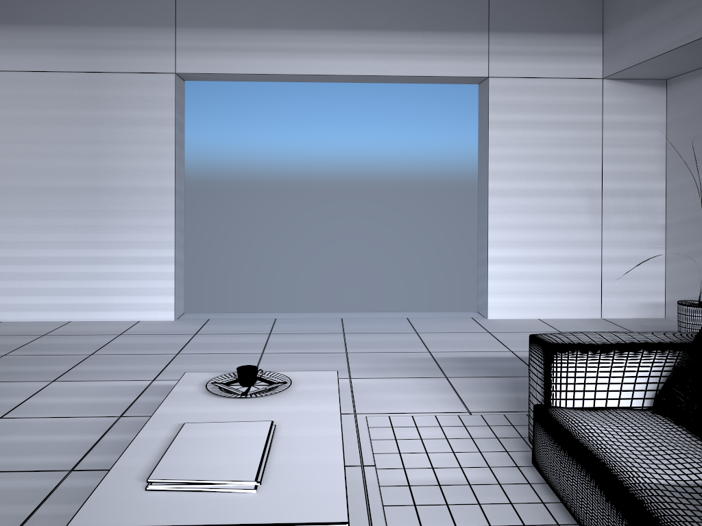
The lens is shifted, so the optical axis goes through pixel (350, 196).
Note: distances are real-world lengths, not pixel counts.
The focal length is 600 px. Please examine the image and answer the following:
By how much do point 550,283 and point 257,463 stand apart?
4.44 meters

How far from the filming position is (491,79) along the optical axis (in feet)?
18.2

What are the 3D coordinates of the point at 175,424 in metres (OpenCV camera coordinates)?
(-0.58, 0.75, 1.99)

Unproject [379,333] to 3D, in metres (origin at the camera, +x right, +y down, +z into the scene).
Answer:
(0.23, 1.13, 4.95)

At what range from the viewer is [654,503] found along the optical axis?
1647 mm

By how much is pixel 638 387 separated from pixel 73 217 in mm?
4712

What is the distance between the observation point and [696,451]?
2.01m

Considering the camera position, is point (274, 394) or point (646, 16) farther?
point (646, 16)

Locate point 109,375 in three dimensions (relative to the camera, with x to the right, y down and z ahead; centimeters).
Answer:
(-152, 113, 380)

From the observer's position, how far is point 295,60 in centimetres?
546

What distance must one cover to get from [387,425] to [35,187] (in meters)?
4.00

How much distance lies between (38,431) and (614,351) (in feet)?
8.71

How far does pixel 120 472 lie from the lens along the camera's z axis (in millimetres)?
1646

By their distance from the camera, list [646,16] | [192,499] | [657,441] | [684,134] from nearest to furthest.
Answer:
[192,499] < [657,441] < [646,16] < [684,134]

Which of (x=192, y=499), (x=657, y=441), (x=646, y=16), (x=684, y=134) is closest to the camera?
(x=192, y=499)

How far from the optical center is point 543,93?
18.2ft

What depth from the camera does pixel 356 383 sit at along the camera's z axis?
3651mm

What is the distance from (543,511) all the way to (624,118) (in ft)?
14.1

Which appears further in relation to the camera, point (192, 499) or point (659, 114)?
point (659, 114)

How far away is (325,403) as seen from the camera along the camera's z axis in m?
2.19

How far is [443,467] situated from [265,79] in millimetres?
4032

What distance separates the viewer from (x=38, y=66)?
5.36m
